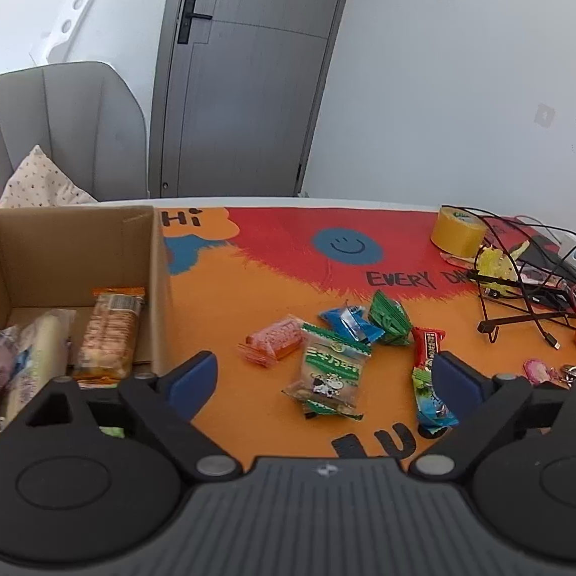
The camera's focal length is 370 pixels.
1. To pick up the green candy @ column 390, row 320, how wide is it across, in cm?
3 centimeters
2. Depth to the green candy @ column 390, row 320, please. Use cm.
32 centimeters
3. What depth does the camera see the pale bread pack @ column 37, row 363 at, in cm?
17 centimeters
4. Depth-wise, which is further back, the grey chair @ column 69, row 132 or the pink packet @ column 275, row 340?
the grey chair
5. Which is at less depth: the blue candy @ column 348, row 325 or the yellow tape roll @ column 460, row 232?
the blue candy
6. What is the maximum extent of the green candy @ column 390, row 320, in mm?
56 millimeters
